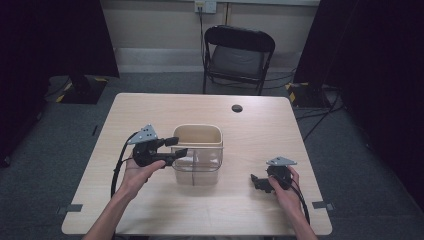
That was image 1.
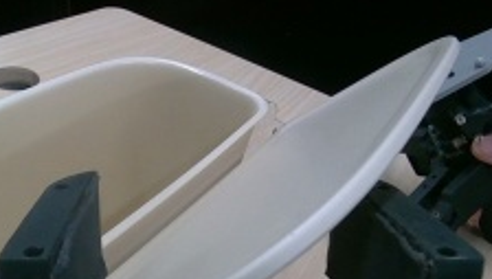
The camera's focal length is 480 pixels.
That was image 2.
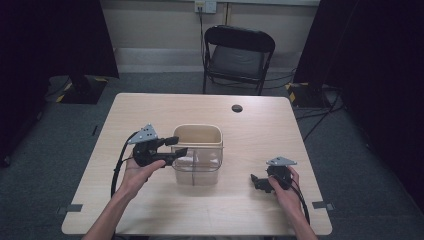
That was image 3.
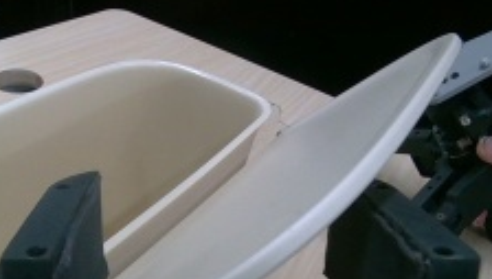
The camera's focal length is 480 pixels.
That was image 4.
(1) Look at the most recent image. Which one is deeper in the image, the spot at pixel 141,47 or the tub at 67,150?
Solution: spot at pixel 141,47
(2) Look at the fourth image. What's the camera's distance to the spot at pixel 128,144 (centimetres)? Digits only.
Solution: 23.5
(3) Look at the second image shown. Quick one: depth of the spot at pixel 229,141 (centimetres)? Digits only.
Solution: 19.0
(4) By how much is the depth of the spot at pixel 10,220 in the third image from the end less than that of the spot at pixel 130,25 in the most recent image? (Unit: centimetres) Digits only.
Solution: 44.5
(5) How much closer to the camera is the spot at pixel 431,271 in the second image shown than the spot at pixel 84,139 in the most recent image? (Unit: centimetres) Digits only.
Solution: 13.7
